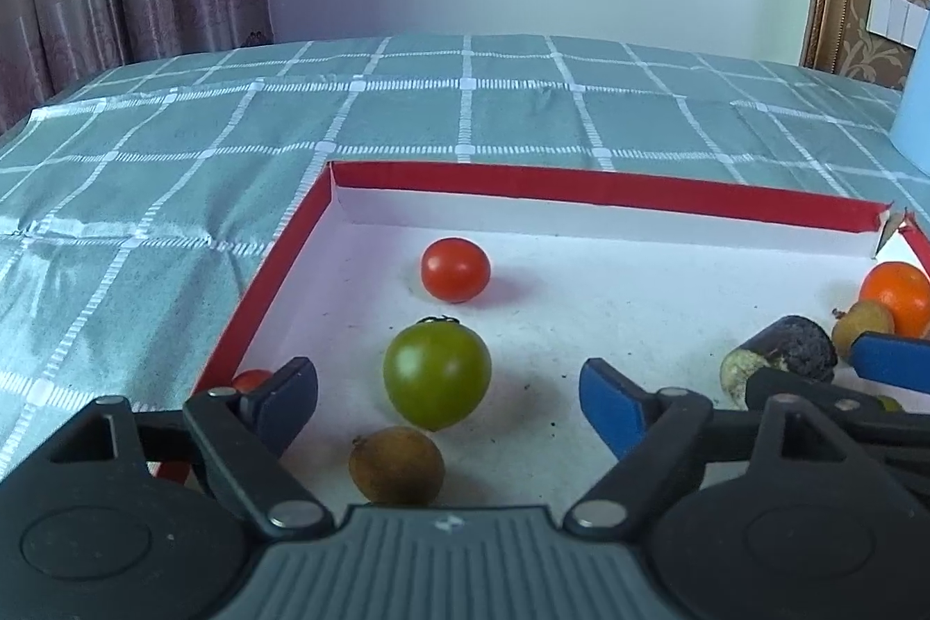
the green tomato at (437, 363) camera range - 15.3 cm
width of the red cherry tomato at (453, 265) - 2.7 cm
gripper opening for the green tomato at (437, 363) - 3.4 cm
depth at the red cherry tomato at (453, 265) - 20.3 cm
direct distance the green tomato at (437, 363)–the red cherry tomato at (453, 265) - 5.7 cm
